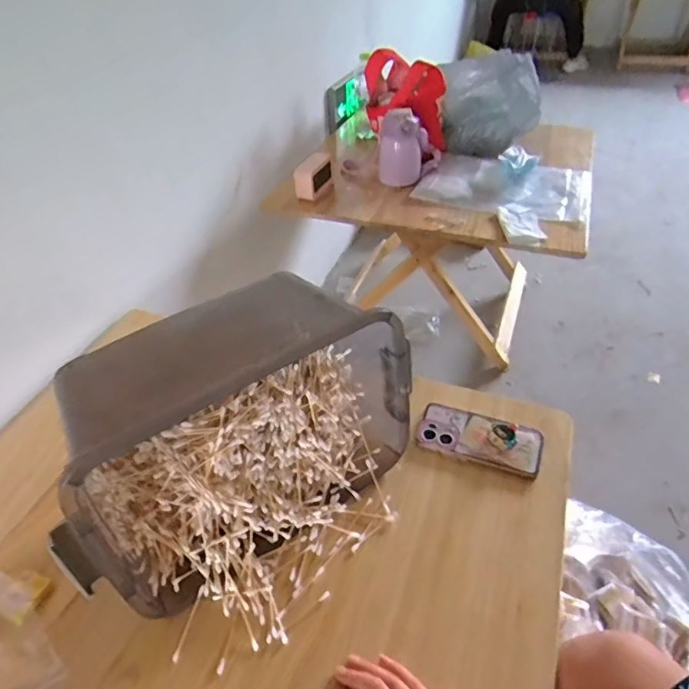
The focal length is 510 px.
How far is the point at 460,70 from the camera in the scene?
1.47 m

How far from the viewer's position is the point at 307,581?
1.897 ft

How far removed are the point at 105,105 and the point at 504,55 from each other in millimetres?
1012

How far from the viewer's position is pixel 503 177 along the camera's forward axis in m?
1.35

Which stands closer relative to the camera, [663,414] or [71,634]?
[71,634]

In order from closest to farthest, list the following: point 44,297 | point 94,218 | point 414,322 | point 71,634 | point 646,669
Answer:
point 646,669 → point 71,634 → point 44,297 → point 94,218 → point 414,322

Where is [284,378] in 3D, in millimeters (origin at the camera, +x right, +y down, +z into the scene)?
(-74, 43, 642)

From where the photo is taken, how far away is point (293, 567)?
1.932ft

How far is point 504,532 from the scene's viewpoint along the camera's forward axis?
614 millimetres

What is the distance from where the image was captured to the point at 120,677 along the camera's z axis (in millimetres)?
520

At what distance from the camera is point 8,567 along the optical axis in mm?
601

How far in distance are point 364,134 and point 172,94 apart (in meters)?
0.65

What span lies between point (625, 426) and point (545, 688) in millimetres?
1159

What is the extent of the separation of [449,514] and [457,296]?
97.0 centimetres

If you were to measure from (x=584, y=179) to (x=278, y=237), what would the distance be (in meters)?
0.81

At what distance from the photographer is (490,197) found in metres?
1.32

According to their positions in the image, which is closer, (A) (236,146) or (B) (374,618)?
(B) (374,618)

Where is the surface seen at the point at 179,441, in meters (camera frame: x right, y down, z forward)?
(-0.179, 0.105, 0.560)

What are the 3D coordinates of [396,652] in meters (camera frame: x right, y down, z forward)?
(0.054, 0.318, 0.532)

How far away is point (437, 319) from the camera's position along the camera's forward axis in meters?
1.77

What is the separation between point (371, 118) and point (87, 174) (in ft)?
2.79

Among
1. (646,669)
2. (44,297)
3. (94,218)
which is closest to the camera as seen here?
(646,669)

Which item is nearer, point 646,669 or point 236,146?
point 646,669
